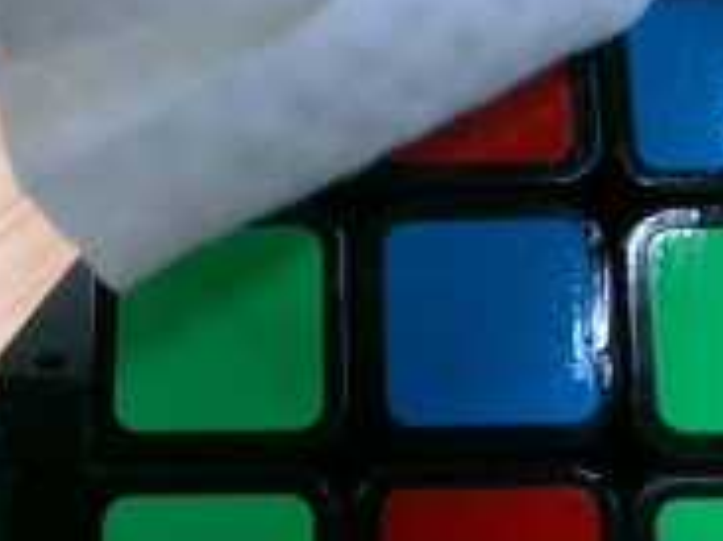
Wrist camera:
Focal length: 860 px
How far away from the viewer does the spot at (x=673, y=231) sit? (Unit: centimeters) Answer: 7.2 cm.
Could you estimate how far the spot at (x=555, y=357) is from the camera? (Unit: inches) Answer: 2.8 in.
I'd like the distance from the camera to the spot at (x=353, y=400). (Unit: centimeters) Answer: 7.0 cm.
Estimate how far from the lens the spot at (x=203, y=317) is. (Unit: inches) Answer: 2.8 in.
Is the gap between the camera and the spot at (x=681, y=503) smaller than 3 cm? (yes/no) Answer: No.
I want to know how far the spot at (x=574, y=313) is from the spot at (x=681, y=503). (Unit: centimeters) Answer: 1.7 cm.
